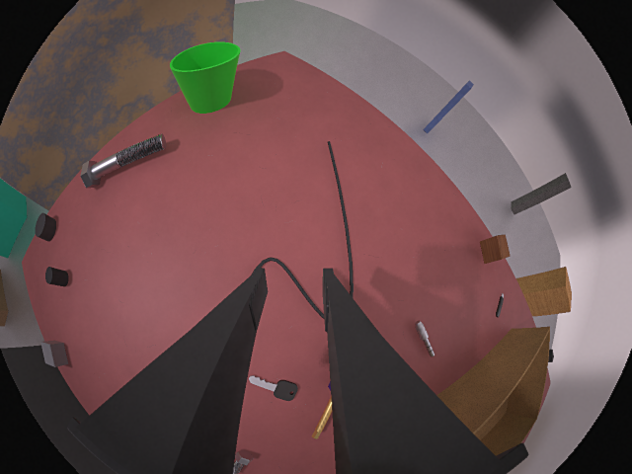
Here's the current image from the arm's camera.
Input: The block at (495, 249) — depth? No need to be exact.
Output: The camera is 24 centimetres from the block at (495, 249).
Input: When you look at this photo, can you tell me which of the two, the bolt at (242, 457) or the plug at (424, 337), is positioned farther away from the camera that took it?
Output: Probably the plug.
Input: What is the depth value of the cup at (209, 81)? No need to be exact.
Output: About 16 centimetres.
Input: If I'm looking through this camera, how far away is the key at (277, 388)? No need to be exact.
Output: I'd estimate 15 centimetres.
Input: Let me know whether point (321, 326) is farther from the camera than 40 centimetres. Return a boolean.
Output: False
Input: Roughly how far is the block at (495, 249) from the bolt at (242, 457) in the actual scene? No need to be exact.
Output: The distance is about 42 centimetres.
